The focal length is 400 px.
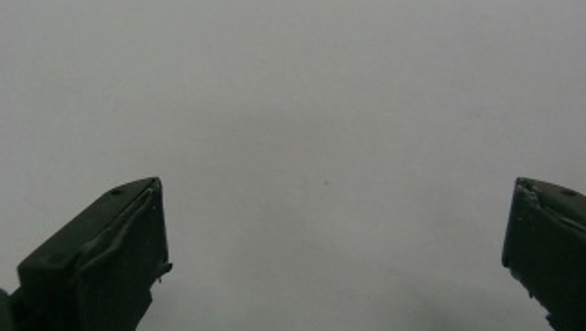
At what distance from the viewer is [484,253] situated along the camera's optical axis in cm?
12.8

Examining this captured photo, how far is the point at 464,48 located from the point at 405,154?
73 mm

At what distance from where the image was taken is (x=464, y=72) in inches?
6.95

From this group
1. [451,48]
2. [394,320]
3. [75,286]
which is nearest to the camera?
[75,286]

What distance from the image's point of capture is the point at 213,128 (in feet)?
0.512

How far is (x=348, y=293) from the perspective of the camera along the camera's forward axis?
12.0 centimetres

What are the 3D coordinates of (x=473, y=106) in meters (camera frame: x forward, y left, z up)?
(0.165, -0.075, 0.024)

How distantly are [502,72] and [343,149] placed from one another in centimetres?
8.7

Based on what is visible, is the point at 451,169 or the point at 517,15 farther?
the point at 517,15

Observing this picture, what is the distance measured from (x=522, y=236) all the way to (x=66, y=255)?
8.9 centimetres

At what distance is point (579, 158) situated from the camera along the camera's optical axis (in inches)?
5.94

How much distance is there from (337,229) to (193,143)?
2.51 inches

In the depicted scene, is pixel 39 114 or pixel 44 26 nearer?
pixel 39 114

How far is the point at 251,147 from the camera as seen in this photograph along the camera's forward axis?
15.1cm

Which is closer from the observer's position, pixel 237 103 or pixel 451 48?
pixel 237 103

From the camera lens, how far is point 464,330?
0.115 metres

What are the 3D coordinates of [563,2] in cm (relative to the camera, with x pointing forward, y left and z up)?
(20.9, -14.4, 8.7)

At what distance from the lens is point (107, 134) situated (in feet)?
0.507

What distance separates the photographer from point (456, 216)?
13.6 cm

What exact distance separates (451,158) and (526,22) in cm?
10.2

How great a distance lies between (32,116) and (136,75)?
4.3 centimetres

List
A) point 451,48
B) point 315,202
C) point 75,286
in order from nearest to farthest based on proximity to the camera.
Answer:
point 75,286, point 315,202, point 451,48

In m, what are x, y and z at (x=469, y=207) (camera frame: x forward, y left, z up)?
(0.138, -0.062, -0.015)
